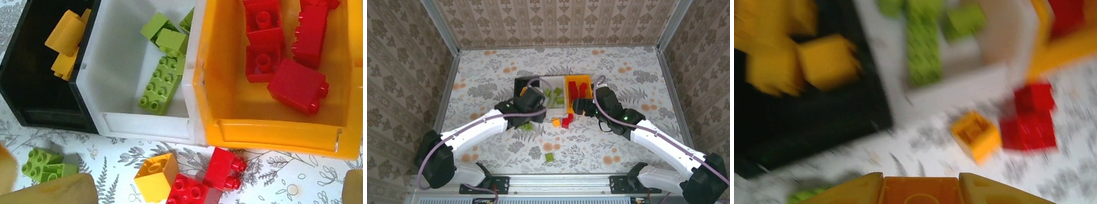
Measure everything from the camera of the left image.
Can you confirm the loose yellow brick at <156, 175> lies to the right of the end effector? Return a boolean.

False

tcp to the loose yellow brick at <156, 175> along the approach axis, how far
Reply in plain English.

Measured along the approach axis, the fingertips are short of the loose yellow brick at <156, 175> by 125 mm.

